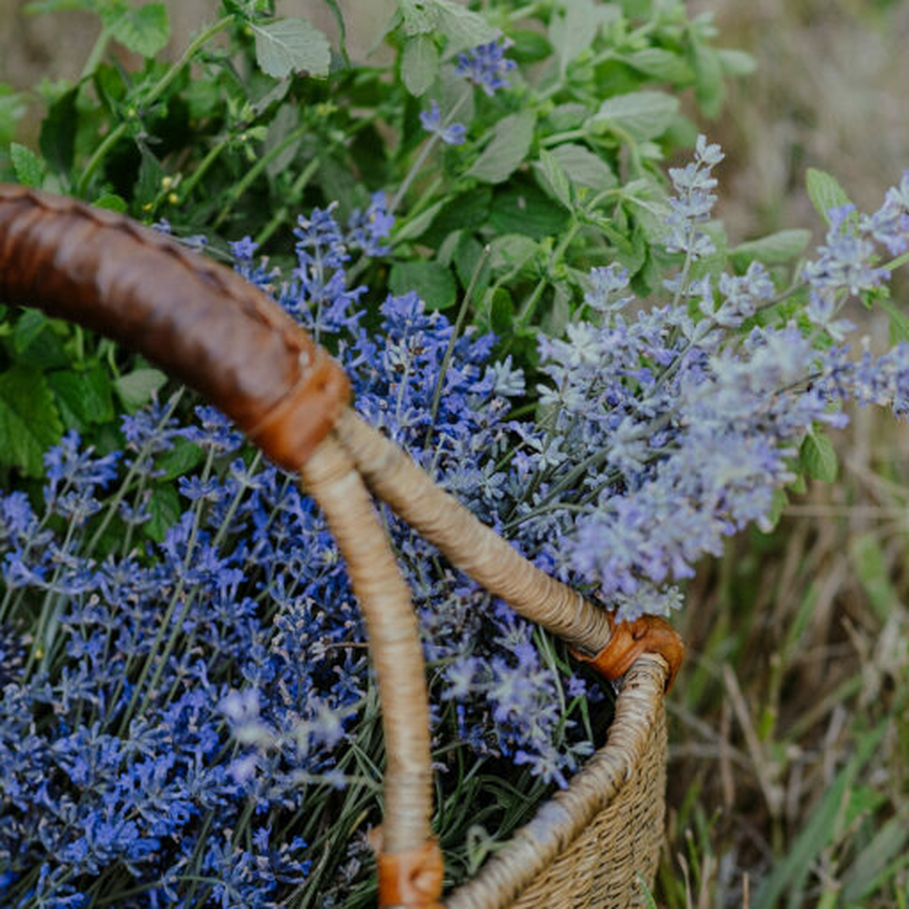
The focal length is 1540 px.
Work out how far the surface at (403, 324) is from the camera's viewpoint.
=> approximately 73.4 centimetres
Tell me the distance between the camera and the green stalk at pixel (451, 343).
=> approximately 71.1 centimetres
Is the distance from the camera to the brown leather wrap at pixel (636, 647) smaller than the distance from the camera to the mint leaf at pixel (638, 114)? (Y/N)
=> Y
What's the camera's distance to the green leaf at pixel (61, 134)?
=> approximately 81.4 centimetres
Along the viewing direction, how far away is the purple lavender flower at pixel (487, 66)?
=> approximately 81.6 centimetres
